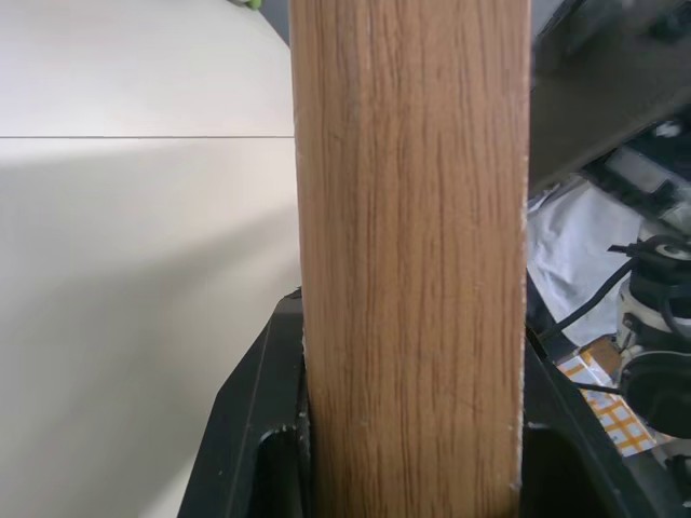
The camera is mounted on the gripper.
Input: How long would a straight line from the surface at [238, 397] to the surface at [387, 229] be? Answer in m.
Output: 0.034
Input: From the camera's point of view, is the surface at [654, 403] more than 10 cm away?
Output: Yes.
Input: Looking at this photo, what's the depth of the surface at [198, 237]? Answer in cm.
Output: 26.5
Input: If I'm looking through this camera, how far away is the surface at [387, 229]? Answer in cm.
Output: 5.6
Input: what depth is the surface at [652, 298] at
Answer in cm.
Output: 26.2
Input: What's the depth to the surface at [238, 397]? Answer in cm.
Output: 6.4
